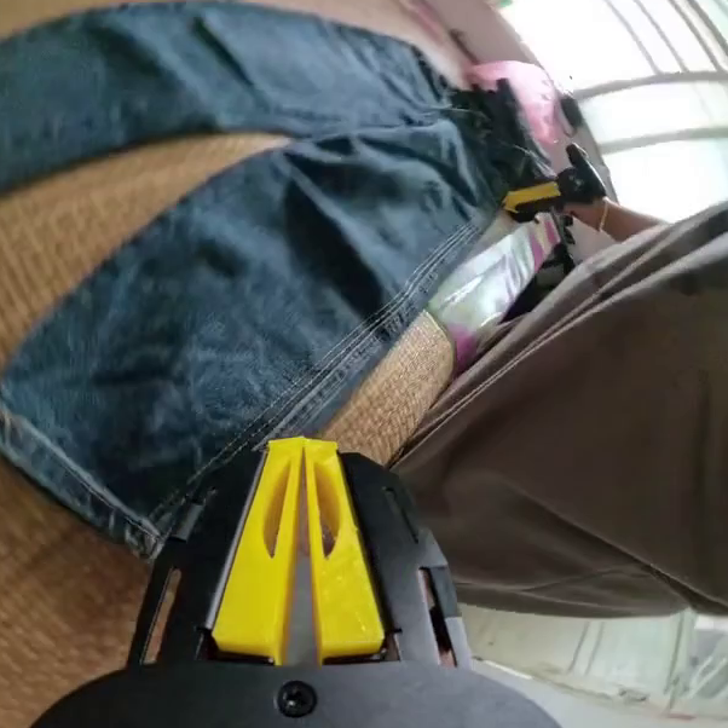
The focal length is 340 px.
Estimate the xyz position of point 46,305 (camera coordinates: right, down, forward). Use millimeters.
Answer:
(-238, -61, 192)

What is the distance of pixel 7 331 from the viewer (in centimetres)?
16.6

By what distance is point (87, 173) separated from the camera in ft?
0.724

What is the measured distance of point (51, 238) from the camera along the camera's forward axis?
19.7cm

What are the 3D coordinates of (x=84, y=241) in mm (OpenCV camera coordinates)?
(-222, -117, 217)

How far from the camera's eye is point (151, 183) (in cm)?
26.5

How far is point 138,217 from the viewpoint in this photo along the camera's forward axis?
25.4cm

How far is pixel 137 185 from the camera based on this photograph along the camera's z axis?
0.254m

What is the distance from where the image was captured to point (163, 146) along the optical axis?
27.6 cm

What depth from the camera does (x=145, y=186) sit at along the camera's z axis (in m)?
0.260

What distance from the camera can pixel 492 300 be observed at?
32.01 inches
